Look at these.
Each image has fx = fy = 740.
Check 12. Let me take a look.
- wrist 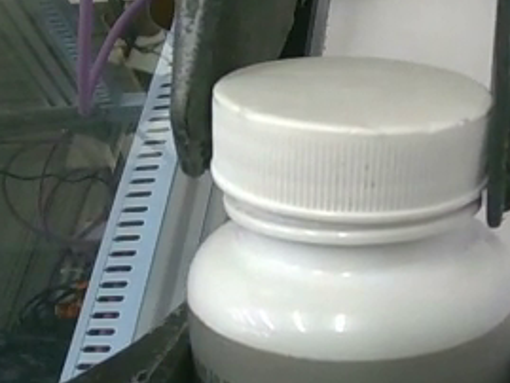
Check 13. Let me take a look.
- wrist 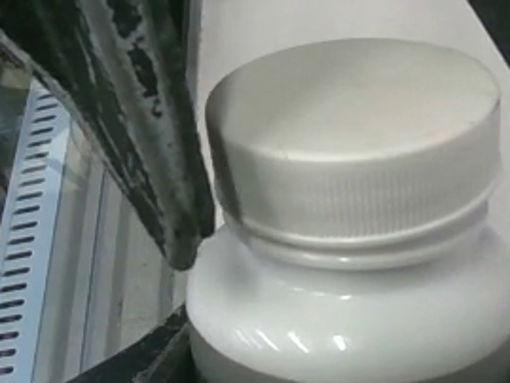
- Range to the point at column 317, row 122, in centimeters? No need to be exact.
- 9 centimeters
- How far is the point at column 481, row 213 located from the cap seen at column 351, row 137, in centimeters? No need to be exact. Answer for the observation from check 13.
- 2 centimeters
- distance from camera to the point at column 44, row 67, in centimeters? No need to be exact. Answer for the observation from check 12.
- 79 centimeters
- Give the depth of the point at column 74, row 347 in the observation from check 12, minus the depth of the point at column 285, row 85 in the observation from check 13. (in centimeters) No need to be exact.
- 34 centimeters
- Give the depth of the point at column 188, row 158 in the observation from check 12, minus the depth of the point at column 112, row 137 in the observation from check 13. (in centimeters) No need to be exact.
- 2 centimeters
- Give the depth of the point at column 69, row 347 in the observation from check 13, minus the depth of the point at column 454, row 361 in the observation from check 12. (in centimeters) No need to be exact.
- 34 centimeters
